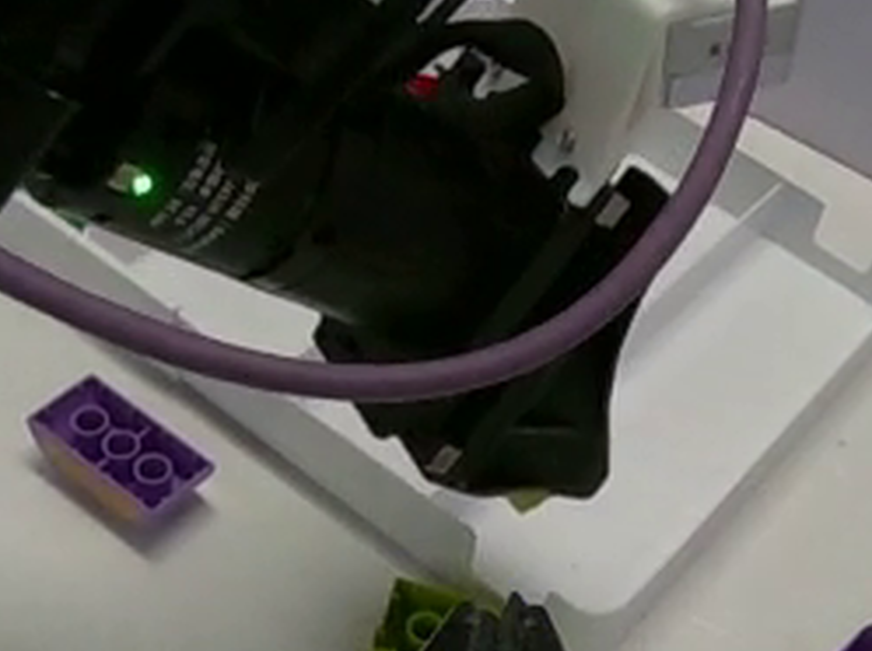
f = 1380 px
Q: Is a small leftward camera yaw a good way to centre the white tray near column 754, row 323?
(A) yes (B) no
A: B
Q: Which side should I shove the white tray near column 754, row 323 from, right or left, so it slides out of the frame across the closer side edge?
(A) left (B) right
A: A
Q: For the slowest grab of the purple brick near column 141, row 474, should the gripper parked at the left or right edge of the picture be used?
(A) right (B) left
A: A
